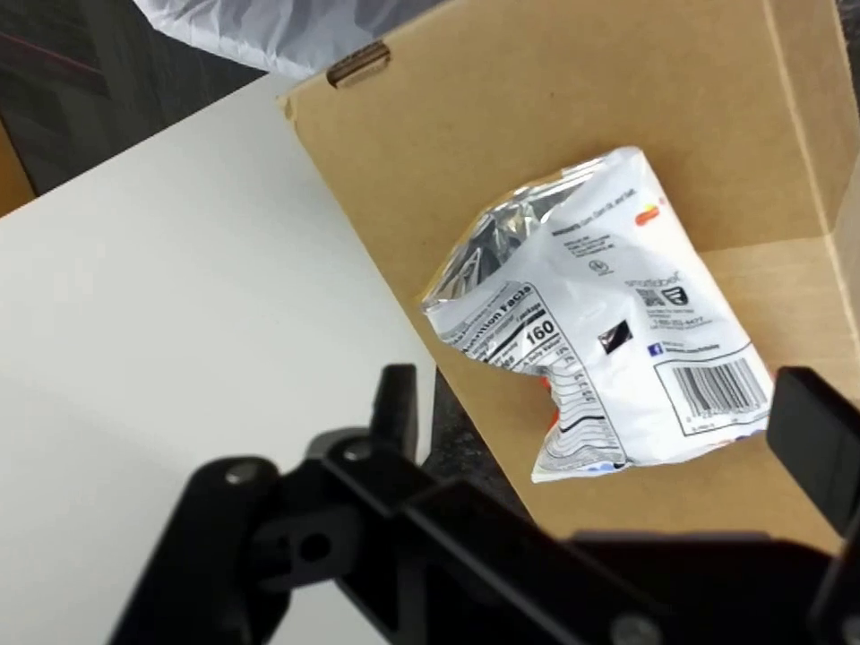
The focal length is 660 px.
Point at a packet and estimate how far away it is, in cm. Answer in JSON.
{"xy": [574, 298], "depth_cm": 26.4}
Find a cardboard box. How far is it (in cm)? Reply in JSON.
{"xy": [511, 86], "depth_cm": 24.8}
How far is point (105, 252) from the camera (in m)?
0.772
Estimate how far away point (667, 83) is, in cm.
21.9
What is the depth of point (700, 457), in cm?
32.1
